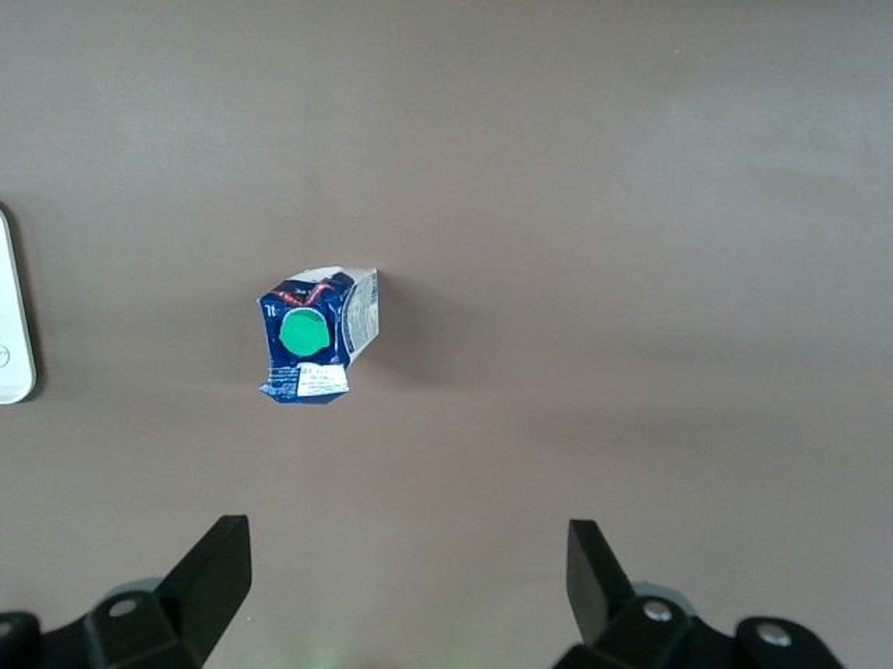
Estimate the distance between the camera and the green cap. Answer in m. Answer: 0.374 metres
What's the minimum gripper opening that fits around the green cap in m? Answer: 0.035 metres
